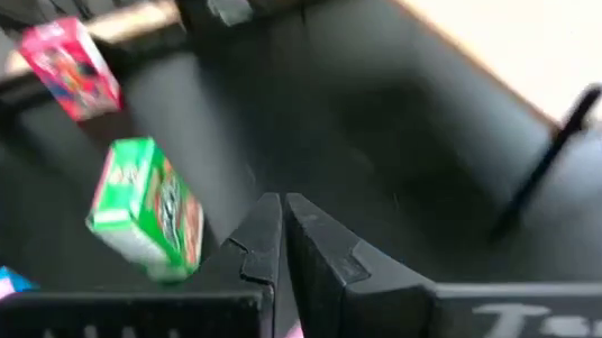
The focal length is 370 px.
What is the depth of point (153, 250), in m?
0.282
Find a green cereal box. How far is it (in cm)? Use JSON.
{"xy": [145, 219], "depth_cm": 26.3}
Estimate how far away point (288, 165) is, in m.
0.402
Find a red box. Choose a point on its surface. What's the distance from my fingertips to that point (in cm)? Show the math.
Where the fingertips would meet: pixel (289, 211), depth ≈ 10.9 cm
Red box: pixel (60, 52), depth ≈ 44.3 cm
Forward = object depth - fingertip depth = 44.3 - 10.9 = 33.4 cm
Right of the fingertips ≈ -24.7 cm
Down from the fingertips ≈ -13.7 cm
Distance = √(forward² + right² + down²) = √(33.4² + (-24.7)² + (-13.7)²) = 43.7 cm
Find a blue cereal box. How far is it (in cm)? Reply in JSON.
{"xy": [5, 282], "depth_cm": 24.1}
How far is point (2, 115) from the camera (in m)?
0.572
